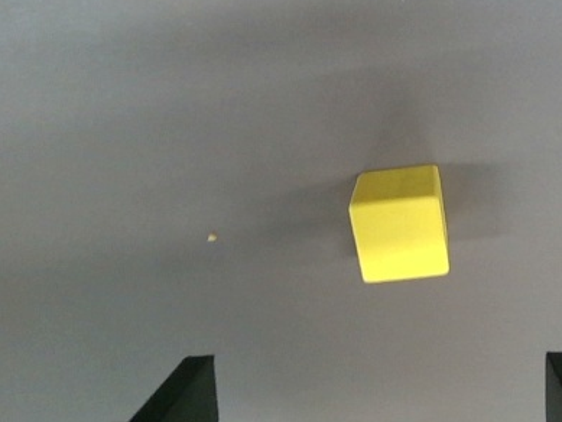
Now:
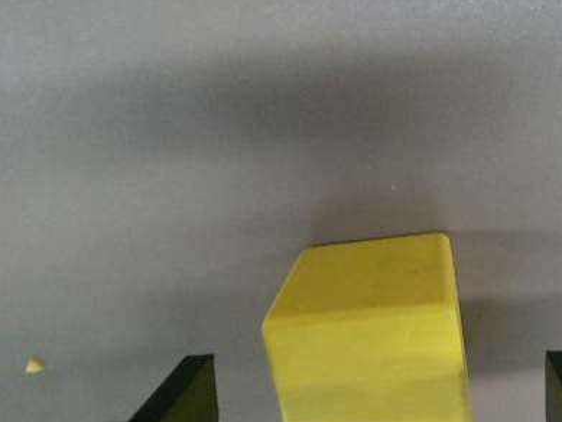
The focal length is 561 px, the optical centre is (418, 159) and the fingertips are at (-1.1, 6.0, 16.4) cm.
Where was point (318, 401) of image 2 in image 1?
[375, 242]
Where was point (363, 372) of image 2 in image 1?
[396, 228]
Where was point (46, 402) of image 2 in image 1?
[222, 265]
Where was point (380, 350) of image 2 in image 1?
[404, 218]
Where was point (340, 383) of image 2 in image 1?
[385, 233]
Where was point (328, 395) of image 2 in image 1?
[379, 239]
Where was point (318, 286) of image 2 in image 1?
[372, 190]
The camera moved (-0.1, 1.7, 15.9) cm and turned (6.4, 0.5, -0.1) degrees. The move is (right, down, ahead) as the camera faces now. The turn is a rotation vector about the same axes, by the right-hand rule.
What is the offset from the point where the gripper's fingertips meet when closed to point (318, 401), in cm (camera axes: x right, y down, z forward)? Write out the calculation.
Same point in image 1: (375, 242)
Lens distortion: small
With the camera's turn undone = (375, 242) rotated by (-6.4, -0.5, 0.1) degrees = (369, 307)
Shift in y = 307 − 401 = -94 px
Pixels from centre = 307 − 159 = 148 px
Depth = (focal length × move down − pixels from centre × move ahead) ÷ shift = (561 × 1.7 − 148 × 15.9) ÷ (-94) = (953.7 − 2353.2) ÷ (-94) = -1399.5 ÷ (-94) = 14.9 cm
Right of the camera = (x − centre x) × depth ÷ focal length = (318 − 418) × 14.9 ÷ 561 = -2.7 cm
Down from the camera = (y − centre y) × depth ÷ focal length = (401 − 159) × 14.9 ÷ 561 = 6.4 cm
Offset = (right, down, depth) − fingertips = (-2.7, 6.4, 14.9) − (-1.1, 6.0, 16.4) = (-1.6, 0.4, -1.5) cm
Would closing now pinch that exact spot? yes
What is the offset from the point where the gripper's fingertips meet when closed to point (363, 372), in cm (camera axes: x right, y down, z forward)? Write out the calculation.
Same point in image 1: (396, 228)
Lens distortion: small
With the camera's turn undone = (396, 228) rotated by (-6.4, -0.5, 0.1) degrees = (390, 293)
Shift in y = 293 − 372 = -79 px
Pixels from centre = 293 − 159 = 134 px
Depth = (focal length × move down − pixels from centre × move ahead) ÷ shift = (561 × 1.7 − 134 × 15.9) ÷ (-79) = (953.7 − 2130.6) ÷ (-79) = -1176.9 ÷ (-79) = 14.9 cm
Right of the camera = (x − centre x) × depth ÷ focal length = (363 − 418) × 14.9 ÷ 561 = -1.5 cm
Down from the camera = (y − centre y) × depth ÷ focal length = (372 − 159) × 14.9 ÷ 561 = 5.7 cm
Offset = (right, down, depth) − fingertips = (-1.5, 5.7, 14.9) − (-1.1, 6.0, 16.4) = (-0.4, -0.3, -1.5) cm
Would closing now pinch that exact spot? yes
